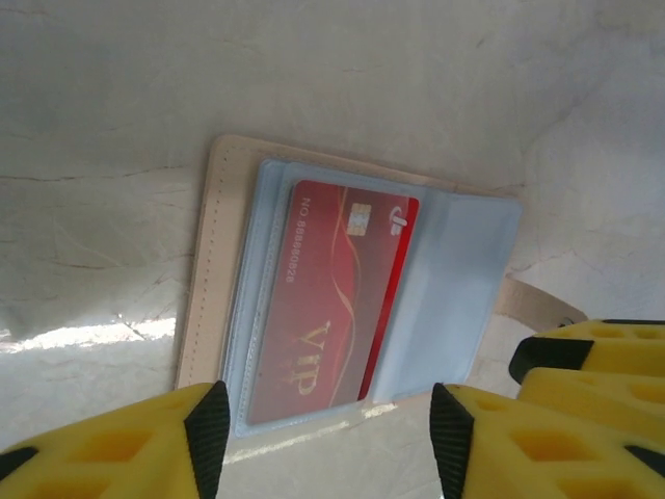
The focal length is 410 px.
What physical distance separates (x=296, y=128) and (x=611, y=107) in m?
0.198

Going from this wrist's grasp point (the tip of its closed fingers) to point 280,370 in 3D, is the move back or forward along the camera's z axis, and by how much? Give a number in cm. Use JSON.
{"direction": "forward", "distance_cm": 4.8}

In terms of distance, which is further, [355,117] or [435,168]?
[435,168]

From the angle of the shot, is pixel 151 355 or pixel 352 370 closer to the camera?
pixel 151 355

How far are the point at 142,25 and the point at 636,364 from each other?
6.64 inches

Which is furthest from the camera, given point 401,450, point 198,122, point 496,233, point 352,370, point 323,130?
point 401,450

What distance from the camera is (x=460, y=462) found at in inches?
2.94

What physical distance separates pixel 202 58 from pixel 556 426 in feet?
0.368

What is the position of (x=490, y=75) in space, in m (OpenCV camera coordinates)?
(0.066, -0.071, 0.163)

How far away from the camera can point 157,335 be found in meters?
0.122

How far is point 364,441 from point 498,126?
0.159m

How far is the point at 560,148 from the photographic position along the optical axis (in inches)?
8.20

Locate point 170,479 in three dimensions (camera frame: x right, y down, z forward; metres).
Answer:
(-0.024, 0.035, 0.061)

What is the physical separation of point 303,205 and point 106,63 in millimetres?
62

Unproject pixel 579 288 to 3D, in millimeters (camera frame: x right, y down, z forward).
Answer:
(174, 26, 278)

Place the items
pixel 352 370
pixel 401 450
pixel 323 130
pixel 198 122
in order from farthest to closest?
pixel 401 450, pixel 352 370, pixel 323 130, pixel 198 122

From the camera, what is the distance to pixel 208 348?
0.129 meters

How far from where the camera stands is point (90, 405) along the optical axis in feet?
0.388

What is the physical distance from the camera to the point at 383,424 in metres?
0.203

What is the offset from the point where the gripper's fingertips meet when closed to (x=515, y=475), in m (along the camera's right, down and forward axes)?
(0.025, -0.004, -0.038)

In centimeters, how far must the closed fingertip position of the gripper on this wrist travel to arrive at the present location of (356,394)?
7.8

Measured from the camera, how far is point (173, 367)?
5.07 inches

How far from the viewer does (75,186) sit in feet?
0.322

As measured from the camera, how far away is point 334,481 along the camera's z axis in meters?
0.196

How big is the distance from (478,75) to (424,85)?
29 millimetres

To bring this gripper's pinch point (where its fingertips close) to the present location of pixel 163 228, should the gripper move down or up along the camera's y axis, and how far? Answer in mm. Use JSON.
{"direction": "up", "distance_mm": 41}

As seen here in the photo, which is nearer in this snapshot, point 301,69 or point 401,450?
point 301,69
